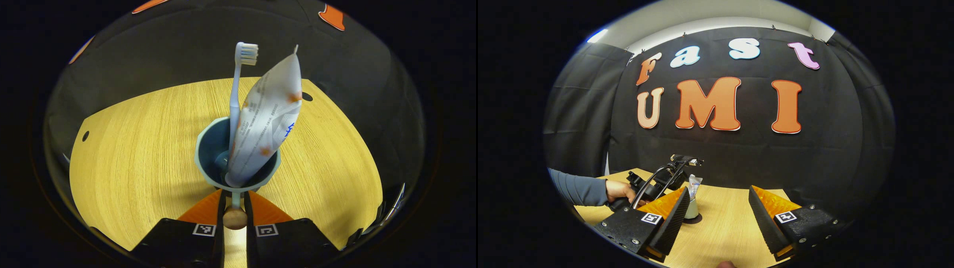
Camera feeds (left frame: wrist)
Input: What is the true 3D distance from the wooden desktop @ (140, 150) to the spot at (318, 69) (centimeters)?
Output: about 73.6 cm
Input: Which object lies further away from the lens, the spot at (169, 72) or the wooden desktop @ (140, 150)?
Output: the spot at (169, 72)
Input: From where this photo was taken, how far away is the spot at (199, 229) (centimeters)?
Output: about 5.8 cm
